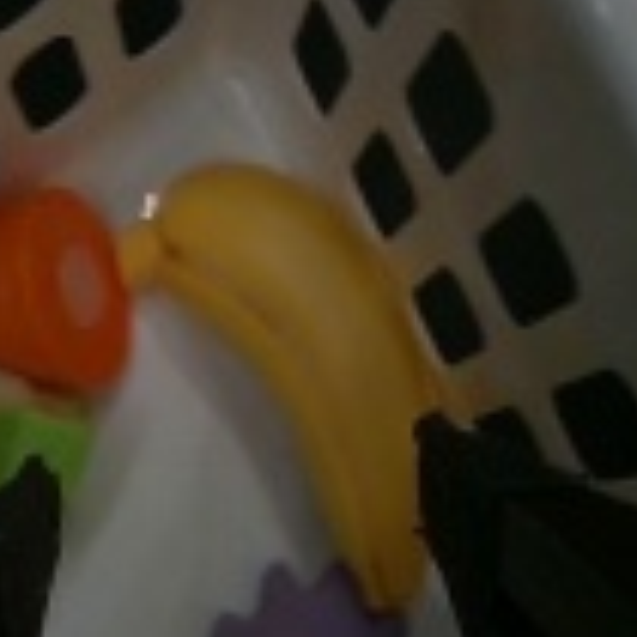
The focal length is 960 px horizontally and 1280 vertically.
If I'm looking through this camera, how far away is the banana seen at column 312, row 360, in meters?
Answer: 0.216 meters.
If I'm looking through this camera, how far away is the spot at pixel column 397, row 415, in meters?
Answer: 0.219 meters.
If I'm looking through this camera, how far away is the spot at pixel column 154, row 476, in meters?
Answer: 0.233 meters.
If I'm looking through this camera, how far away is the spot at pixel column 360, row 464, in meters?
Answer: 0.217 meters.
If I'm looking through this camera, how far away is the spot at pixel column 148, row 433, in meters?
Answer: 0.233 meters.
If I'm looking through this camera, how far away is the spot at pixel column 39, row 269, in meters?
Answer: 0.205 meters.
